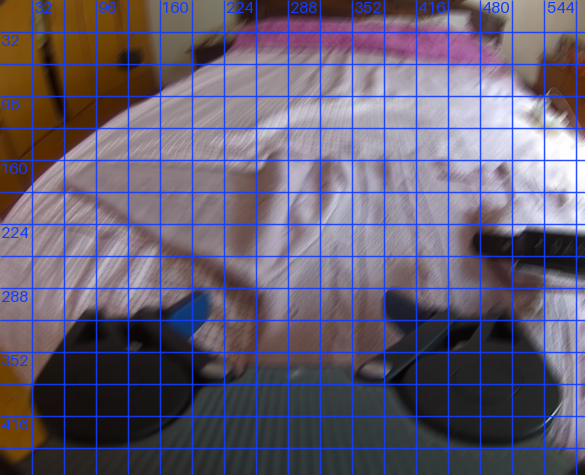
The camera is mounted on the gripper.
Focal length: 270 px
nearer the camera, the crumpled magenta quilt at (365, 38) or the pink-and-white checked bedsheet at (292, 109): The pink-and-white checked bedsheet.
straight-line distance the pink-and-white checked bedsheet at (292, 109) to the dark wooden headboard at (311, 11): 172.9 centimeters.
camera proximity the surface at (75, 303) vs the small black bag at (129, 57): The surface at (75, 303).
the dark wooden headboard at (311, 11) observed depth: 152.1 centimeters.
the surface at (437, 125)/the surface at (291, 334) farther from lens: The surface at (437, 125).
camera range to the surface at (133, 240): 24.4 centimeters.
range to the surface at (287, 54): 116.6 centimeters.
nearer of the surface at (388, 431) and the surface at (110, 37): The surface at (388, 431).
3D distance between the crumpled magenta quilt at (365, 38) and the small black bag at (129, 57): 184.5 centimeters.
